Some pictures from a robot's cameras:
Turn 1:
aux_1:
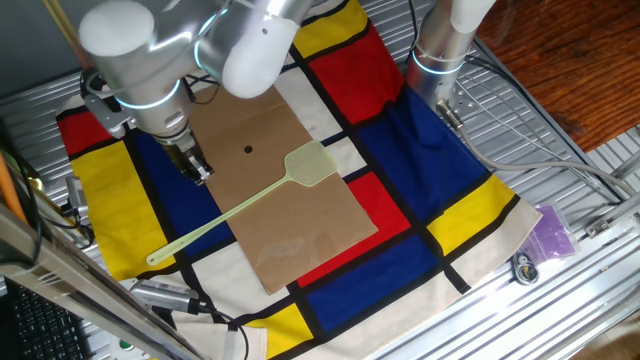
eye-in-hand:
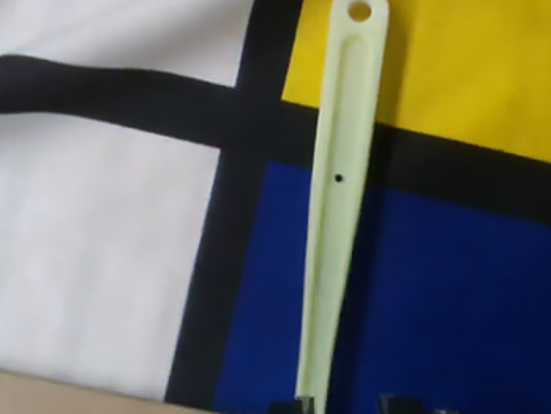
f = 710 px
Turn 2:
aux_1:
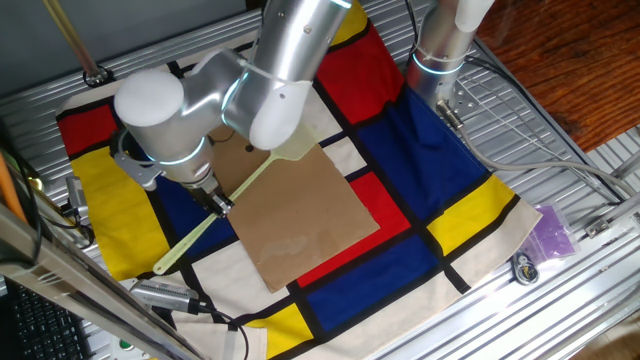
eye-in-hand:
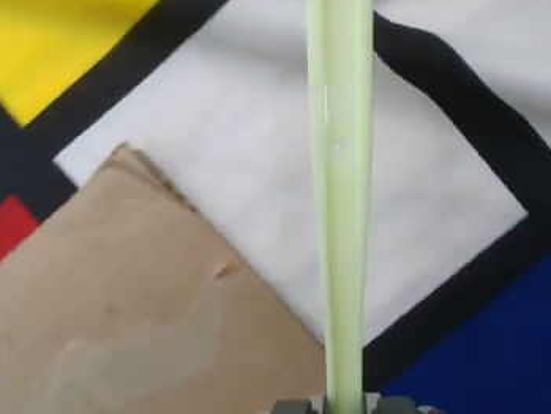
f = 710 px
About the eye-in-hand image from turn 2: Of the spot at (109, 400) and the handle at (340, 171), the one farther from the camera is the spot at (109, 400).
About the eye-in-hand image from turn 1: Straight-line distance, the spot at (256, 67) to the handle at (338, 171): 5.6 centimeters.
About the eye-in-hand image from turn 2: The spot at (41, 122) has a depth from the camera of 34.5 centimeters.
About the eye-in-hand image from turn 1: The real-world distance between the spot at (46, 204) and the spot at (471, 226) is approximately 18.1 centimeters.
